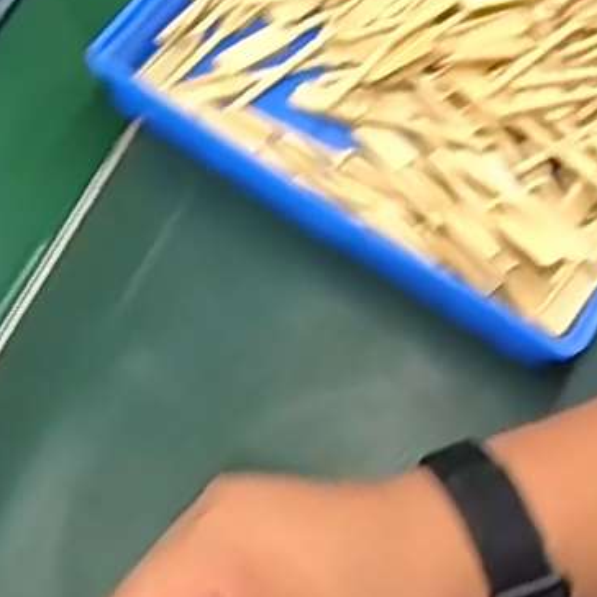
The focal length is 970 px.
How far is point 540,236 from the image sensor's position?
391 millimetres

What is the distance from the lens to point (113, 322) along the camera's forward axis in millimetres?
418

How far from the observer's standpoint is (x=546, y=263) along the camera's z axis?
0.387m

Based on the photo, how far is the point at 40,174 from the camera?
0.481m

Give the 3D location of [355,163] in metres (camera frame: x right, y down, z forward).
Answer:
(0.024, -0.059, 0.412)

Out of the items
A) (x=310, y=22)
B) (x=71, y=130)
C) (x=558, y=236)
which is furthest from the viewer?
(x=71, y=130)

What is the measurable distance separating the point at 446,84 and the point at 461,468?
171 millimetres

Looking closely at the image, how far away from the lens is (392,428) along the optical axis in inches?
15.50

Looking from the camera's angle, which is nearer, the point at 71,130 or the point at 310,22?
the point at 310,22

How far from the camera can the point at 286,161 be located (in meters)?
0.413

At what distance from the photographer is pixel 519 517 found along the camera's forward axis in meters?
0.317

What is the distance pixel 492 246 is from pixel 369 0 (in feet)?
0.418

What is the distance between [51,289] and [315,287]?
0.117 meters

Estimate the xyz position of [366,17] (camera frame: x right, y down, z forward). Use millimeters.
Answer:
(31, -127, 426)

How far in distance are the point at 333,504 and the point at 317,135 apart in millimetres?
167

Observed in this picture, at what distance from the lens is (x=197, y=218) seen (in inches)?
17.66

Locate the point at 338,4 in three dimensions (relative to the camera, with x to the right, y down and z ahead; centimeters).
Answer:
(1.9, -13.5, 43.1)

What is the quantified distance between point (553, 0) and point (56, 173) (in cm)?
25.4

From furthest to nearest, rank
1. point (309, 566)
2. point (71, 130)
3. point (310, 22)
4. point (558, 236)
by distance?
point (71, 130), point (310, 22), point (558, 236), point (309, 566)

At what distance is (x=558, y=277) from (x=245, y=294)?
0.431 ft

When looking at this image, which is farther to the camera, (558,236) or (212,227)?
(212,227)

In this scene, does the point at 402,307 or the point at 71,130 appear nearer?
the point at 402,307

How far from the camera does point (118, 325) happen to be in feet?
1.367
